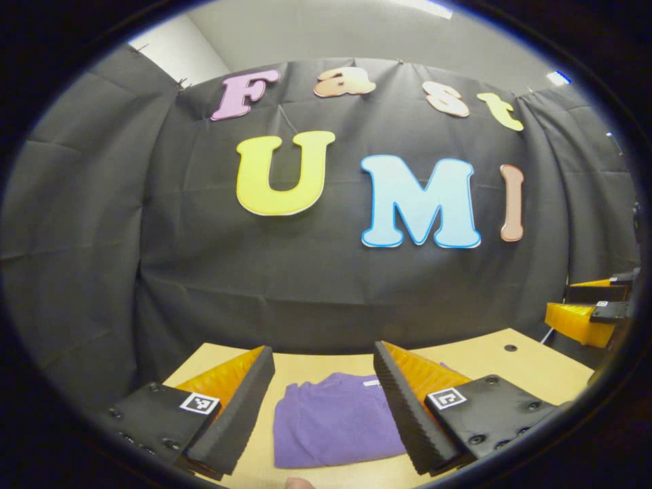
### Next: depth of pixel [321, 236] minus depth of pixel [402, 389]. Give it in millimeters. A rough figure will do.
586 mm farther.

### Tell me the distance from the viewpoint to pixel [192, 242]. Give it in millimeters. A rough figure will do.
Somewhere near 699 mm.

### From where the camera sits, does pixel [159, 363] lie nearer than pixel [318, 390]? Answer yes or no.
No

### Does pixel [298, 186] sit beyond the 500 mm mark from the camera? Answer yes or no.
Yes

### How far does the camera sit from pixel [332, 312]? Give it in millimeters. A rough figure will do.
Its depth is about 650 mm.

### What's the 3D distance pixel [321, 236] to pixel [192, 242]? Give it in millimeters. A rough figure will do.
Straight line: 484 mm.

